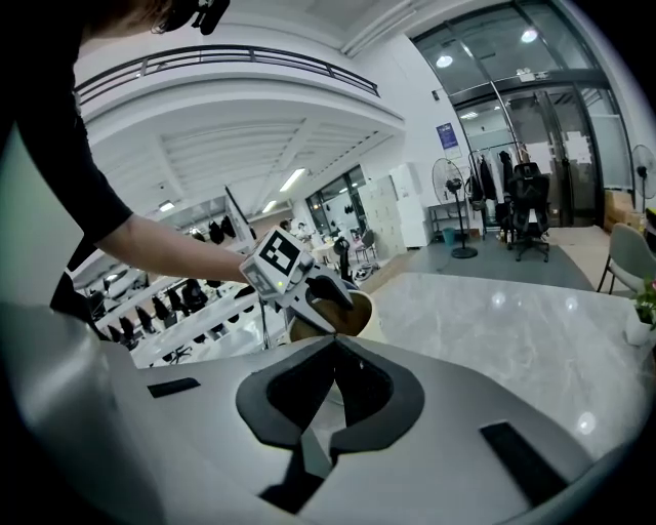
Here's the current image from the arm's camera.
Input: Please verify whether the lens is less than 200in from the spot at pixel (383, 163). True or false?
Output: true
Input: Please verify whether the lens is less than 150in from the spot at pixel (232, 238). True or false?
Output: true
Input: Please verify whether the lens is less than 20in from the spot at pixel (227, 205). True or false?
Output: false
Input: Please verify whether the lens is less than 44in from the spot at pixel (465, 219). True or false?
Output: false
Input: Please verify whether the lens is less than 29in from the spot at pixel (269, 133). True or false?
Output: false
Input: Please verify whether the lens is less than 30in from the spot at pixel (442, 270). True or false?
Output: false
